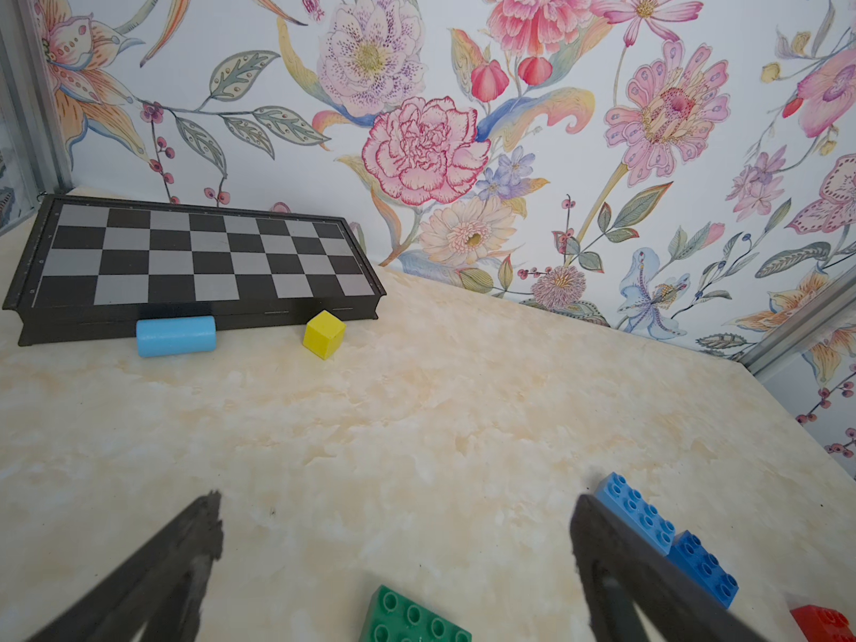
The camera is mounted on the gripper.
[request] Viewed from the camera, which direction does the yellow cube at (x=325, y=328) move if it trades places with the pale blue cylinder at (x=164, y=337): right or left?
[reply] Left.
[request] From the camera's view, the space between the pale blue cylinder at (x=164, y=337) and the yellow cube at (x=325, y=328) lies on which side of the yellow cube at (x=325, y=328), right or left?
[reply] Left.
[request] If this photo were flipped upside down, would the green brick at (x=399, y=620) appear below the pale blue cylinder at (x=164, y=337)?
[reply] No.
